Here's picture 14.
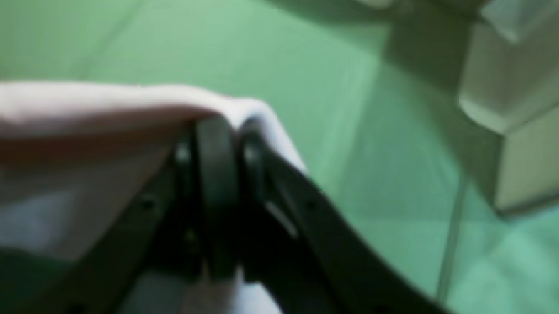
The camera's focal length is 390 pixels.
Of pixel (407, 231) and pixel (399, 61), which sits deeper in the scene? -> pixel (399, 61)
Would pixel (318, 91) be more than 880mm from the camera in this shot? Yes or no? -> no
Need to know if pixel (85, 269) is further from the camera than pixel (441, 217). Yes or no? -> no
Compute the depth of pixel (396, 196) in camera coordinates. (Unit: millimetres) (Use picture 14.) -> 406
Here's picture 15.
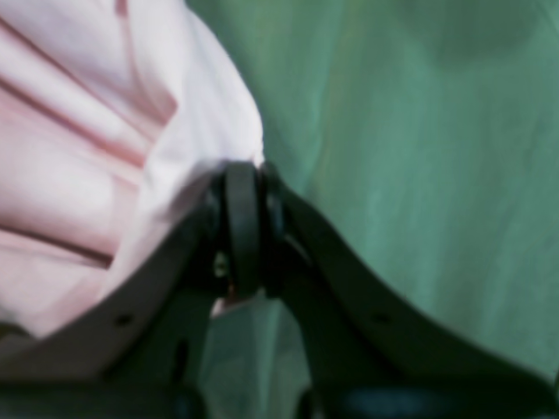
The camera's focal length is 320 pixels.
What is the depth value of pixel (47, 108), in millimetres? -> 137
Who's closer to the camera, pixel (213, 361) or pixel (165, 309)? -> pixel (165, 309)
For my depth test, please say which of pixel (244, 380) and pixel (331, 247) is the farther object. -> pixel (244, 380)
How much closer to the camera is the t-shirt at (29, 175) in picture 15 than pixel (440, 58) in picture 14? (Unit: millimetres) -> 382
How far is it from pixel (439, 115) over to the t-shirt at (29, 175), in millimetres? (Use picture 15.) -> 187
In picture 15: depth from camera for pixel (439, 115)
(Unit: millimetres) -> 149
